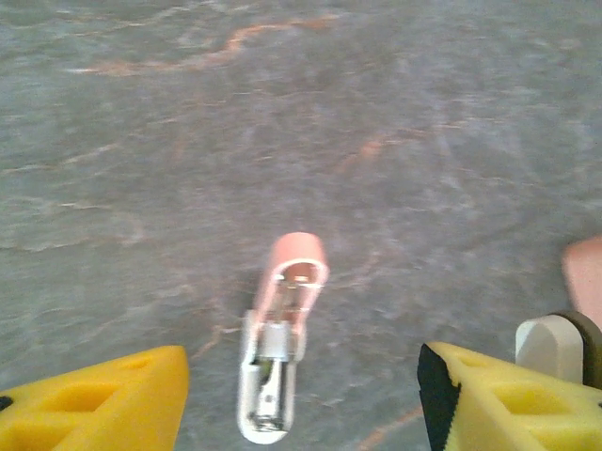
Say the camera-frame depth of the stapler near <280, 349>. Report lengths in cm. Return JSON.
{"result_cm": 19}
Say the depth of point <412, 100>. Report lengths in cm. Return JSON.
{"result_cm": 27}
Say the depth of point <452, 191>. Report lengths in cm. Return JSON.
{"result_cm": 26}
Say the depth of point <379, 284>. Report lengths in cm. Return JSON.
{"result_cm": 23}
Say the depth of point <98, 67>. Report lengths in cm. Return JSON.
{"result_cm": 21}
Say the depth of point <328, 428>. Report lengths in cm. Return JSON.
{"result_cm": 20}
